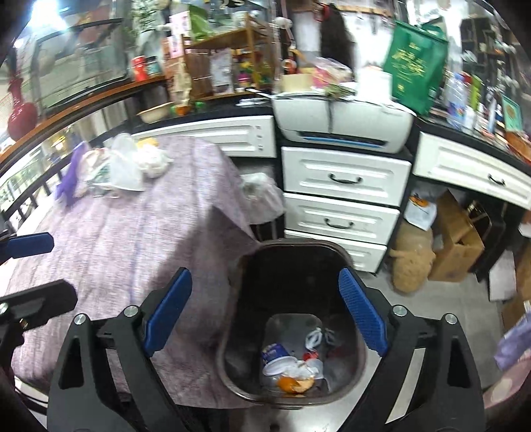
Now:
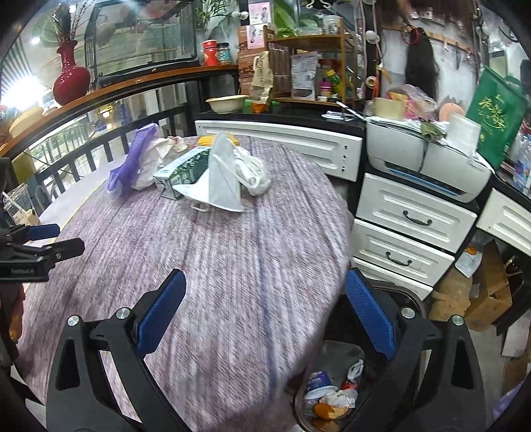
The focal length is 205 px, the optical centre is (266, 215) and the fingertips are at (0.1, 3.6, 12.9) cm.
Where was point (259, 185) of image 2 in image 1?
[152, 168]
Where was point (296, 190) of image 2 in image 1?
[187, 166]
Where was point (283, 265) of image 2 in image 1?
[158, 217]
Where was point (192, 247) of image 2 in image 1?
[104, 222]
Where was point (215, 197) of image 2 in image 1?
[115, 181]
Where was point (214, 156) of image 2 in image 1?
[112, 151]
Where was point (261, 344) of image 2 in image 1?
[128, 271]
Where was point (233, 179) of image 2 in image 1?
[132, 167]
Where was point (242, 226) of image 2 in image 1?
[139, 200]
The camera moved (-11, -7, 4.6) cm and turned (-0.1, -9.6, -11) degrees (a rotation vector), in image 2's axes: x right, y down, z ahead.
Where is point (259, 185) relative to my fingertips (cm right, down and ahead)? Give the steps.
Match in image 1: (152, 168)
Lens distortion: too large to triangulate
Depth by eye ≈ 29.3 cm
Right of the camera = (x - centre x) * depth / focal length = (259 - 266) * 29.3 / 205 = -1.0 cm
Down from the camera = (y - centre y) * depth / focal length = (185 - 215) * 29.3 / 205 = -4.3 cm
From the fingertips = (right, down, depth) - fingertips = (-1.0, -4.3, 29.3) - (0.1, 3.6, 12.9) = (-1.1, -7.9, 16.4) cm
Would the fingertips close on that exact spot? no
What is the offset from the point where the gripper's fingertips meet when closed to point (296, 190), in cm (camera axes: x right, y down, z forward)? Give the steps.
Match in image 1: (187, 166)
Lens distortion: too large to triangulate
Depth by eye ≈ 31.5 cm
Right of the camera = (x - centre x) * depth / focal length = (296 - 266) * 31.5 / 205 = 4.6 cm
Down from the camera = (y - centre y) * depth / focal length = (190 - 215) * 31.5 / 205 = -3.8 cm
From the fingertips = (right, down, depth) - fingertips = (4.6, -3.8, 31.5) - (0.1, 3.6, 12.9) = (4.5, -7.4, 18.6) cm
Would the fingertips close on that exact spot? no
